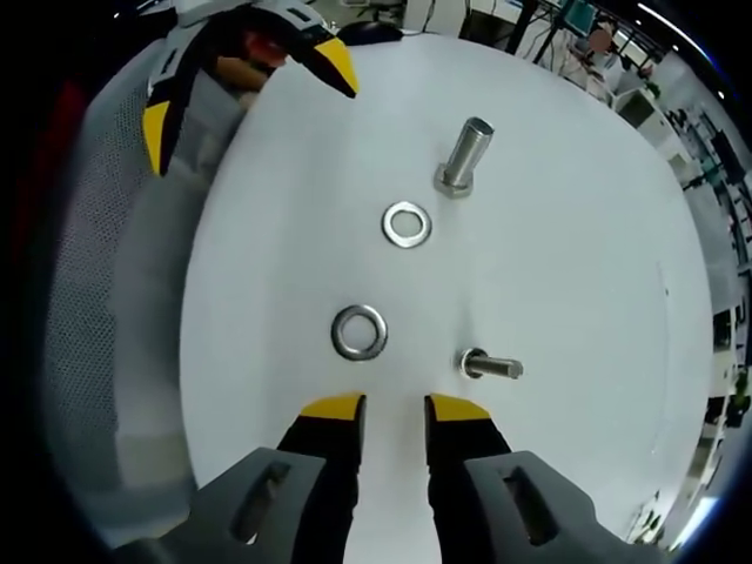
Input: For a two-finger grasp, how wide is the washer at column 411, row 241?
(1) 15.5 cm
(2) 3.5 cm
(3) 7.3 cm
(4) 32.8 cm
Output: 2
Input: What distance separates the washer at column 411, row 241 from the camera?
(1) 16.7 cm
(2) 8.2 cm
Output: 1
